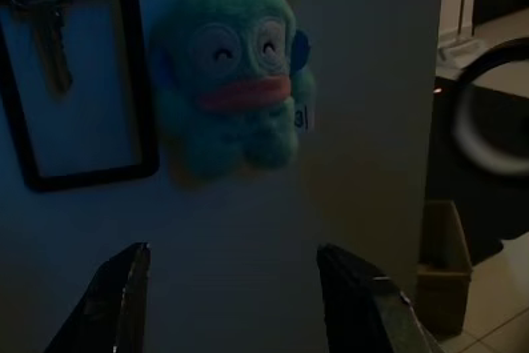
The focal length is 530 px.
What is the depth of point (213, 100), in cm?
24.4
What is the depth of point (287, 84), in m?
0.256
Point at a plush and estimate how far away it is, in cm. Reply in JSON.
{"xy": [231, 76], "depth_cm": 24.0}
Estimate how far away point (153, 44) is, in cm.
24.1
